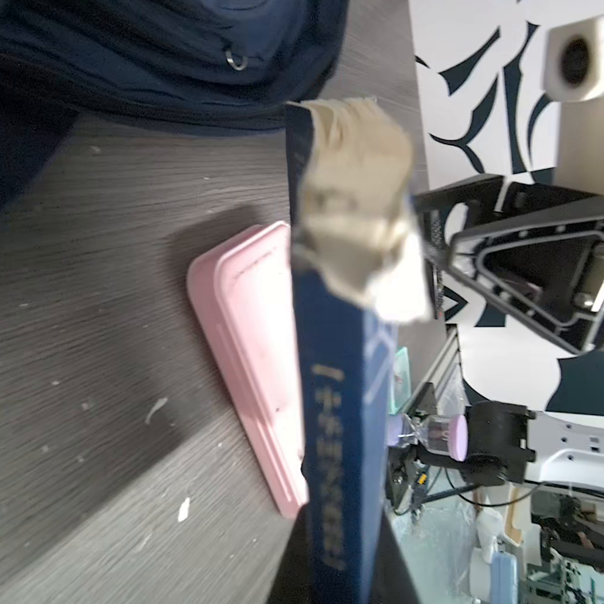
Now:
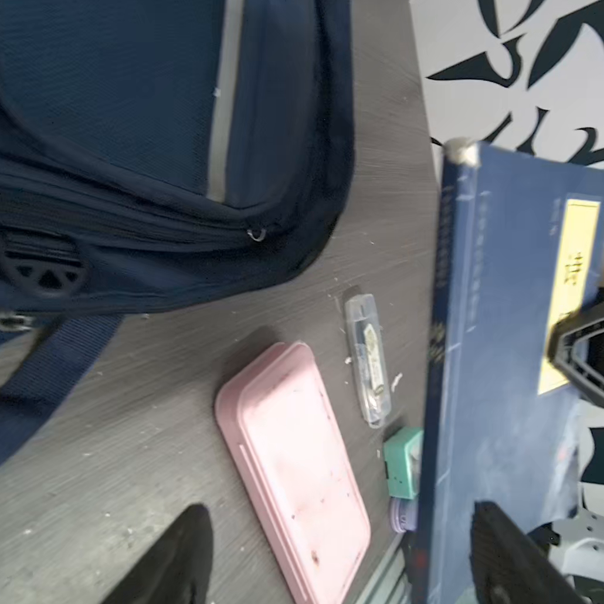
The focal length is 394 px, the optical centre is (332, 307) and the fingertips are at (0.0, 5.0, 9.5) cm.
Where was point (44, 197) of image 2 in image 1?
out of view
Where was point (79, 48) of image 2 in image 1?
out of view
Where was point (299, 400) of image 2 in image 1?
[282, 285]
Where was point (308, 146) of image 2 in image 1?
out of view
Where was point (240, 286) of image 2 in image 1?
[212, 110]
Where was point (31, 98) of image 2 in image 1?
out of view
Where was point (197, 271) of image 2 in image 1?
[157, 75]
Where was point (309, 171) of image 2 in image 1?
[298, 3]
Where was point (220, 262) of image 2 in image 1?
[189, 82]
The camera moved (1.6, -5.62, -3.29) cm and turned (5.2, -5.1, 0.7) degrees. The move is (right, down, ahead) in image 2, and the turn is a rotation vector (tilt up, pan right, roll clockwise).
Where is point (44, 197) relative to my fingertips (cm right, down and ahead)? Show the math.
In image 1: out of view, so can't triangulate
Depth by eye ~ 15.4 cm
Right of the camera ~ -11.3 cm
Down from the camera ~ -4.0 cm
Offset = (right, down, depth) - fingertips = (-11.3, -4.0, 15.4) - (0.0, 5.0, 9.5) = (-11.3, -9.0, 5.9) cm
Would closing now pinch that exact spot? no
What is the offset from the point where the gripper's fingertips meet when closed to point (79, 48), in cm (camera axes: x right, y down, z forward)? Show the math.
In image 1: out of view, so can't triangulate
Depth by eye ~ 16.3 cm
Right of the camera ~ -10.5 cm
Down from the camera ~ -10.1 cm
Offset = (right, down, depth) - fingertips = (-10.5, -10.1, 16.3) - (0.0, 5.0, 9.5) = (-10.5, -15.1, 6.8) cm
Would closing now pinch that exact spot? no
